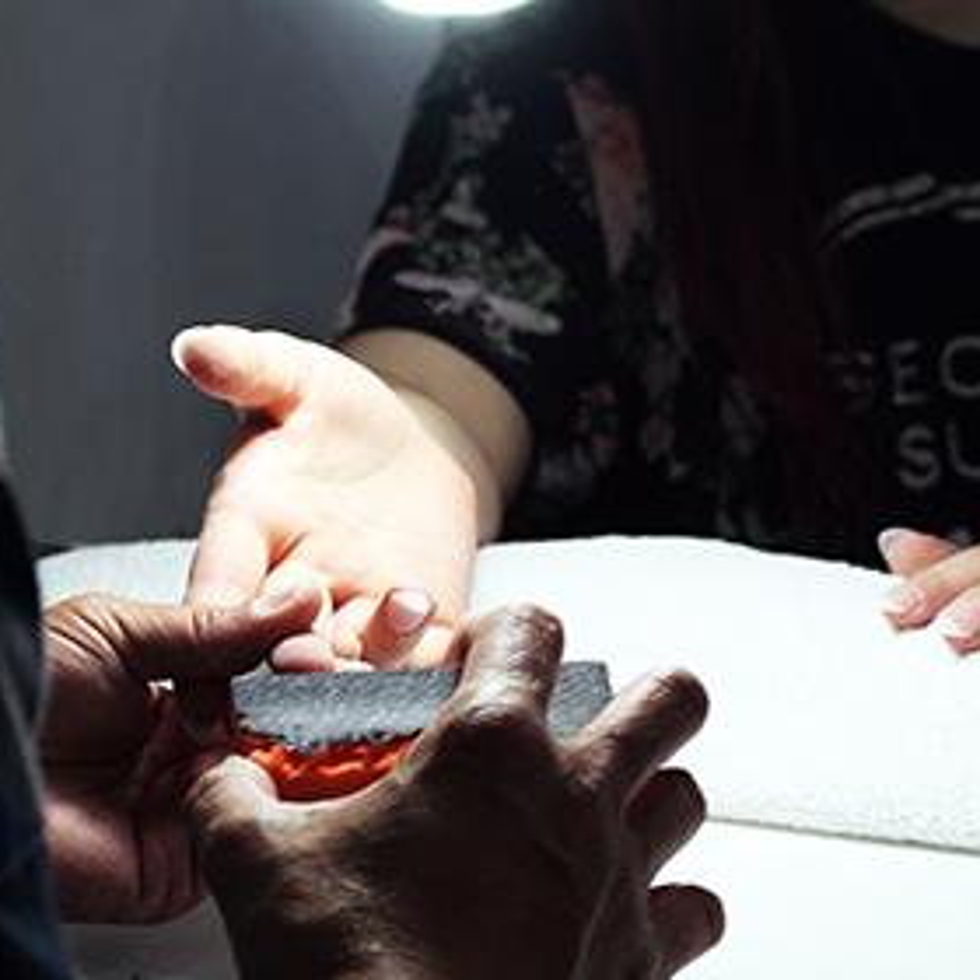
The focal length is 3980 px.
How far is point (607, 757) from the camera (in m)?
0.93
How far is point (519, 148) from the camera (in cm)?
147.4
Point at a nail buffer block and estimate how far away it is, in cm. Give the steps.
Pixel: (369, 719)
Edges: (239, 736), (610, 691)
Size in the image = √((610 − 239)² + (736 − 691)²) = 374 px
Actual size ≈ 9.5 cm
Depth = focal length × actual size / size in the image = 3980 × 9.5 / 374 = 101.1 cm
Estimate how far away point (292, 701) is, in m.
1.03
